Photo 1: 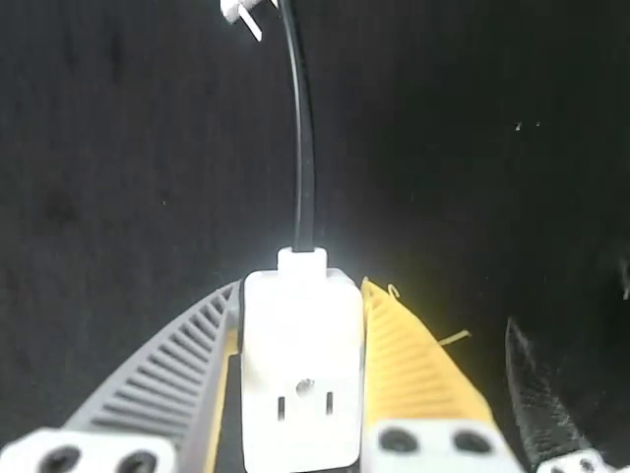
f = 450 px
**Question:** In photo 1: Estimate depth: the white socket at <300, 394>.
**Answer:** Roughly 11.5 centimeters.

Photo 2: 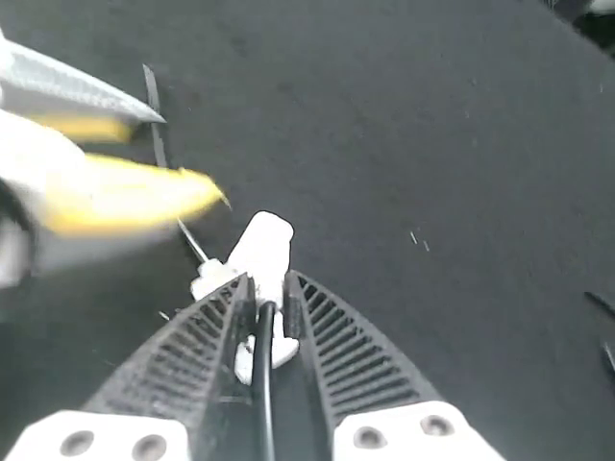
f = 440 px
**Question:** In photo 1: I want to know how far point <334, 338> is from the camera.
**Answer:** It's 11.4 centimeters away.

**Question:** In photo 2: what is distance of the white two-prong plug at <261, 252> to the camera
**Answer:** 13.0 centimeters from the camera.

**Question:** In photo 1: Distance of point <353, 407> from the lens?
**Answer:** Looks like 11.6 centimeters.

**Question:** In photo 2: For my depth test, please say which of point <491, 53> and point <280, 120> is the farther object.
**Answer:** Point <491, 53>, by depth.

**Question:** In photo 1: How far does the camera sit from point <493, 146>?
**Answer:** Roughly 20.0 centimeters from the viewpoint.

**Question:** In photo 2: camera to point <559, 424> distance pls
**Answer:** Approximately 21.4 centimeters.

